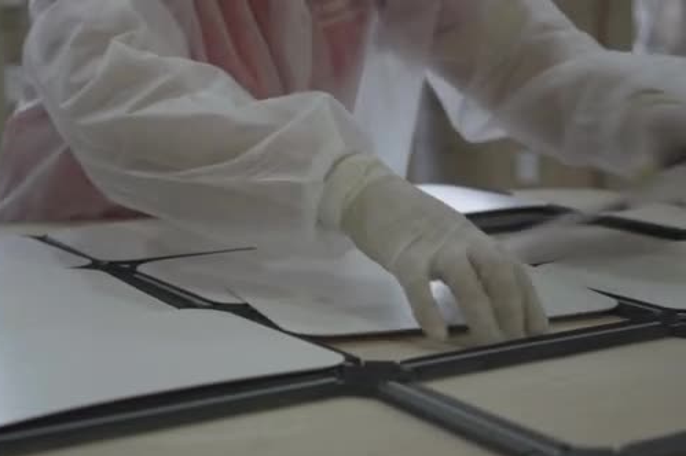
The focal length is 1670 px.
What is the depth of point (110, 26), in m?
1.409
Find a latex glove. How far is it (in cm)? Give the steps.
Position in the image: (430, 252)
Edge pixels: (332, 175), (543, 331)
Apparent span = sqrt((543 - 332)^2 + (331 - 175)^2) = 262 px
Actual span: about 19.5 cm
Depth = focal length * actual span / apparent span = 1670 * 19.5 / 262 = 124.3 cm
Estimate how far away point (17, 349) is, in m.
1.142
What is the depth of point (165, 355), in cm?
112.6
